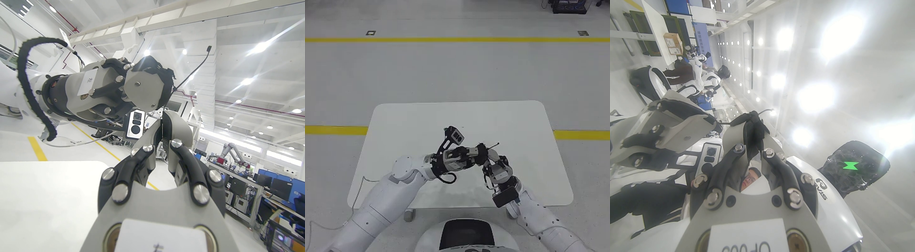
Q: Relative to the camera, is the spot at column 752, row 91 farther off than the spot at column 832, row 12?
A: yes
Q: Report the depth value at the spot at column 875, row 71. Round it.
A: The depth is 3.0 m.
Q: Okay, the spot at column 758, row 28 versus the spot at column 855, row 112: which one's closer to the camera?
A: The spot at column 855, row 112.
